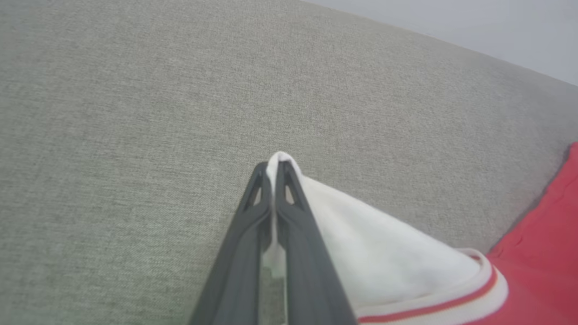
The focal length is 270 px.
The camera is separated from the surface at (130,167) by 15.7 cm.
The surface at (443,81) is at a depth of 30.1 cm.
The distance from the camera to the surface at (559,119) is 33.1 cm.
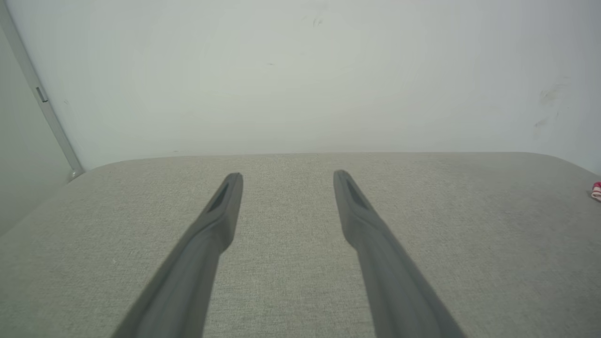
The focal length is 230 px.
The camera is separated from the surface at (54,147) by 56.9 cm.
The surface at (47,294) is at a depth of 21.0 cm.
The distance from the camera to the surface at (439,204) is 33.5 cm.
